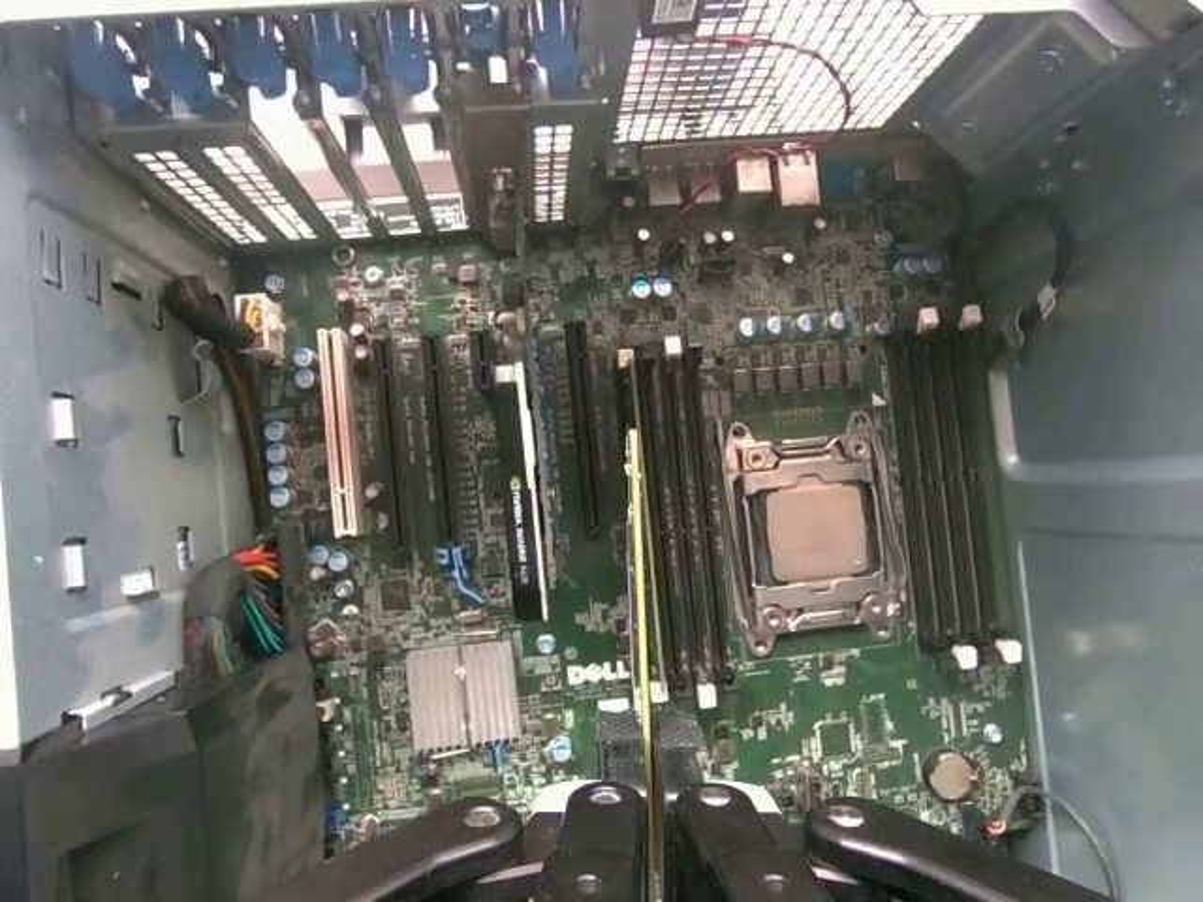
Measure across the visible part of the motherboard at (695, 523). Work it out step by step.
Actual size ≈ 30.4 cm
Endpoints: (307, 577), (992, 483)
Apparent size = sqrt((992 - 307)^2 + (577 - 483)^2) = 691 px
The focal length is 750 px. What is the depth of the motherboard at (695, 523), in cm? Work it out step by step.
Depth = focal length * actual size / apparent size = 750 * 30.4 / 691 = 33.0 cm
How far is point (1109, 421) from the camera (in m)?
0.28
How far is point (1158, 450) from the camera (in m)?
0.26
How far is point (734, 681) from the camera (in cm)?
32.7
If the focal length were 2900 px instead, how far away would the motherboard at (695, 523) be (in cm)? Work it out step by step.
Depth = focal length * actual size / apparent size = 2900 * 30.4 / 691 = 127.6 cm
